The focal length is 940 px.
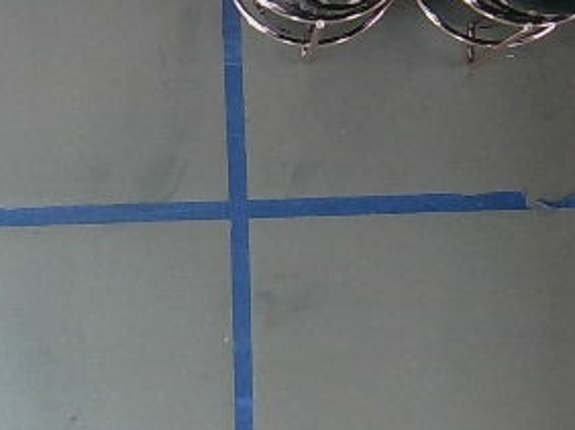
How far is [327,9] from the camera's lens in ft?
1.256

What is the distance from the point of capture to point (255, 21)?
17.73 inches

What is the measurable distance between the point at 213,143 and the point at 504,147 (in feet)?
0.508

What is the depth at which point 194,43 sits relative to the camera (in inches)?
19.73

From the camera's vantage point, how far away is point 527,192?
50.8cm

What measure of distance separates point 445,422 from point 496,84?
0.183 metres

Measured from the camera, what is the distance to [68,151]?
0.499 metres

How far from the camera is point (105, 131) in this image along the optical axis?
0.499 meters

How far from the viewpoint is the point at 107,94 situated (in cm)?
49.9

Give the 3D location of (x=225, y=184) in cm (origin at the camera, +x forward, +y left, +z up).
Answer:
(50.2, 3.3, 1.6)

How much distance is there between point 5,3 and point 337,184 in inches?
7.79

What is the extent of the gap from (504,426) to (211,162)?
21.4cm

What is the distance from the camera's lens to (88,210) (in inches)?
19.66

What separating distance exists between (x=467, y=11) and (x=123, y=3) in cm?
17.8

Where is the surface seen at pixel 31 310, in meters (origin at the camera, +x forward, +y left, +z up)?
(0.498, 0.137, -0.051)

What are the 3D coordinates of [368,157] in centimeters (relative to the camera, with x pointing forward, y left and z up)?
(50.5, -4.3, 3.0)

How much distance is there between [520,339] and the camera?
1.668ft

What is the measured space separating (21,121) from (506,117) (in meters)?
0.256
